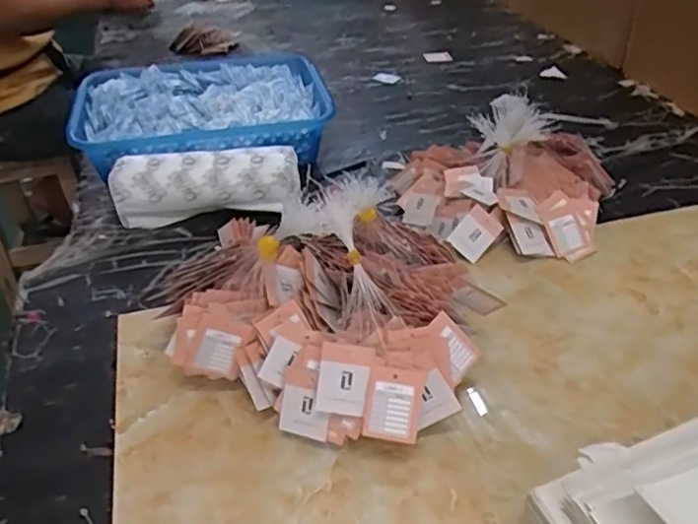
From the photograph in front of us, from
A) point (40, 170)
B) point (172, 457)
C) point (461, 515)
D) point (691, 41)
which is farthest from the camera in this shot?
point (40, 170)

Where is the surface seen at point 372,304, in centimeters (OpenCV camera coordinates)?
(1.8, 3.3, 47.4)

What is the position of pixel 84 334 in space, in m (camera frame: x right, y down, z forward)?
(-0.250, 0.068, 0.582)

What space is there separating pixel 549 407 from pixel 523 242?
0.20 metres

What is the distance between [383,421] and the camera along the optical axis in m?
0.44

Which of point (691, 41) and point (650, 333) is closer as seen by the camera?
point (650, 333)

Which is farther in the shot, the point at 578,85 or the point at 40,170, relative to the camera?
the point at 40,170

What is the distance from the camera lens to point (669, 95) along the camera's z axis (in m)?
1.00

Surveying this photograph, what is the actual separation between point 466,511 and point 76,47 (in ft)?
4.70

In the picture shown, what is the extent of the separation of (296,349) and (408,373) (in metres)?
0.09

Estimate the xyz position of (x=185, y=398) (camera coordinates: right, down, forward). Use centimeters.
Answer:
(-13.3, 11.1, 50.3)

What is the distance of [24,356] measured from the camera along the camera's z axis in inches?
22.24

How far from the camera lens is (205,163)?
69.4cm

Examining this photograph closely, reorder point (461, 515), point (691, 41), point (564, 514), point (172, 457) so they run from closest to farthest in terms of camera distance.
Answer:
point (564, 514) < point (461, 515) < point (172, 457) < point (691, 41)

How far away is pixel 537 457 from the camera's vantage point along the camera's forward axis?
451mm

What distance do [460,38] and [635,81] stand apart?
0.35 metres

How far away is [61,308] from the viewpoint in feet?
2.02

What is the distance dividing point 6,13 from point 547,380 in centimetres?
125.7

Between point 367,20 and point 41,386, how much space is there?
1030 millimetres

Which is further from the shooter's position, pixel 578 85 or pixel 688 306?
pixel 578 85

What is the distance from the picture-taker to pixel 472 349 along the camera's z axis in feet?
1.58

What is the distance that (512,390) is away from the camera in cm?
50.0

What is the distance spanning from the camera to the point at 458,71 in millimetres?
1091
